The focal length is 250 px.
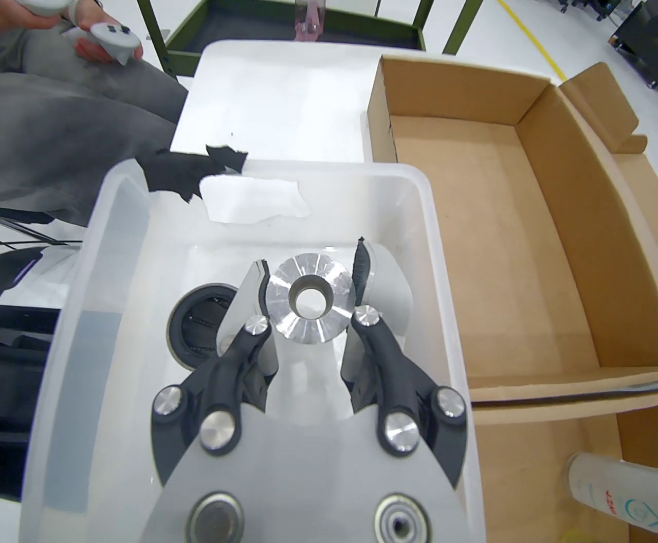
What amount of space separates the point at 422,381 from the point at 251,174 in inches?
5.67

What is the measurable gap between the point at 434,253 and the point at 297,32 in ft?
2.542

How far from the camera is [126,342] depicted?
7.77 inches

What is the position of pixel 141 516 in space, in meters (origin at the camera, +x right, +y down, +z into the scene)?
(-0.126, 0.182, 0.155)

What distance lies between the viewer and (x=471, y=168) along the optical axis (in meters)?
0.283

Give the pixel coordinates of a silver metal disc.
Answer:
(308, 303)

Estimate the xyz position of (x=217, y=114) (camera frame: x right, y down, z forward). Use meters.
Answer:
(-0.129, -0.184, 0.303)

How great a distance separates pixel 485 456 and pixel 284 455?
21.6 cm

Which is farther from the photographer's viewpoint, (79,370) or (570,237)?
(570,237)

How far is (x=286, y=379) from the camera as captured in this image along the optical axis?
0.197 metres

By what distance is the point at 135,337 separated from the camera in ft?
0.654

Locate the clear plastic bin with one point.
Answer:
[257,169]

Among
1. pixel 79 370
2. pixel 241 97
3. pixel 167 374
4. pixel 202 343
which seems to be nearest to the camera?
pixel 79 370

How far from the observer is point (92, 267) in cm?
12.6

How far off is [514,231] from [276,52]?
1.333 feet

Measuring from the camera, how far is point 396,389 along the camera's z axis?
66 millimetres

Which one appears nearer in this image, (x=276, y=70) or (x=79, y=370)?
(x=79, y=370)

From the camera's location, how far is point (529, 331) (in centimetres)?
21.6

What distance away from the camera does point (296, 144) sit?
0.290m
